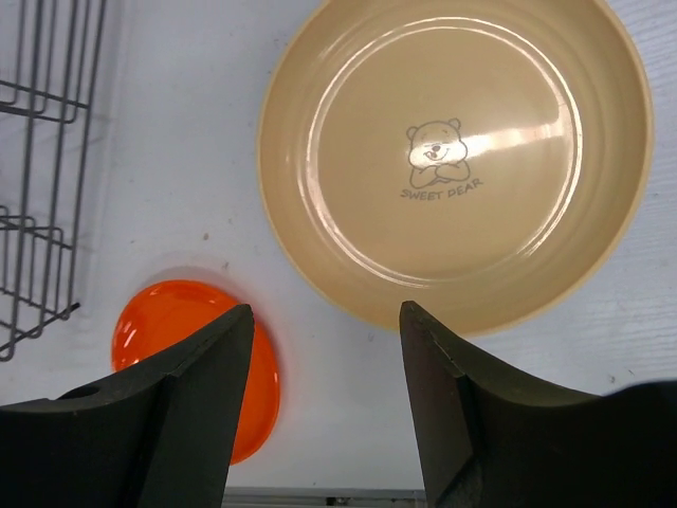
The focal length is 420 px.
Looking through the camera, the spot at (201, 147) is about 12.0 inches away.
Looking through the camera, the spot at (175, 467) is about 3.1 inches away.
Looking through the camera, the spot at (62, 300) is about 14.5 inches away.
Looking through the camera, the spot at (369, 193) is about 9.8 inches away.
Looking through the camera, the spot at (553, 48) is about 8.3 inches away.
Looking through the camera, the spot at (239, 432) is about 12.7 inches away.
